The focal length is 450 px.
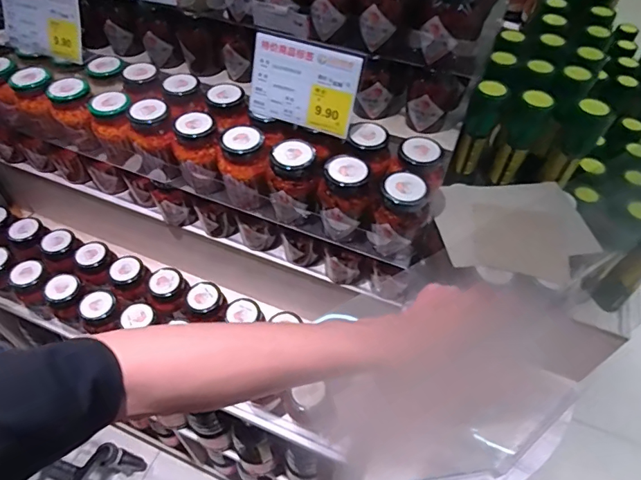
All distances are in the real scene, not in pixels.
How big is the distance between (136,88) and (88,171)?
0.676 feet

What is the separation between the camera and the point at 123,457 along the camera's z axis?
4.544 ft

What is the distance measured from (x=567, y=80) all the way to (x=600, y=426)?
1413 mm

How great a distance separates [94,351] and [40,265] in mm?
574

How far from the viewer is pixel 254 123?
630mm

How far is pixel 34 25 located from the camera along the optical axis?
730 mm

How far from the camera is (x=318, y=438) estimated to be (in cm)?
69.6

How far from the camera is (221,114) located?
663 millimetres

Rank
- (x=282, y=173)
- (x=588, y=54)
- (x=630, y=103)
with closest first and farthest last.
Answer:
(x=282, y=173) → (x=588, y=54) → (x=630, y=103)

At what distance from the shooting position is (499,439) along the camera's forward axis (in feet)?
2.908

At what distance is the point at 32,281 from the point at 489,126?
0.793m

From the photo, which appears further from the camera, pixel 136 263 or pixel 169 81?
pixel 136 263

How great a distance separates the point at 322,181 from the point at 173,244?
416 millimetres

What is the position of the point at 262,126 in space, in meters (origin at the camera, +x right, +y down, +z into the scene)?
(-0.081, -0.159, 0.628)

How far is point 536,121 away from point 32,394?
68.4 cm

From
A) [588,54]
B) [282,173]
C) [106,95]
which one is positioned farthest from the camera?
[588,54]

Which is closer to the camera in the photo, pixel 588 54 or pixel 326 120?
pixel 326 120

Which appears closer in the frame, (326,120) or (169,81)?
(326,120)

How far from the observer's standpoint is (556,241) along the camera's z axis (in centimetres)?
63.2

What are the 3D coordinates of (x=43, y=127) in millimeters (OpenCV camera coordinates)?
(-456, -185, 739)

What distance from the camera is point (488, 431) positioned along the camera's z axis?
0.881 m

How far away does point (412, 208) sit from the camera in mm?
534

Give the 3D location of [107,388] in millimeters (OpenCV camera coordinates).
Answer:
(-147, 102, 310)
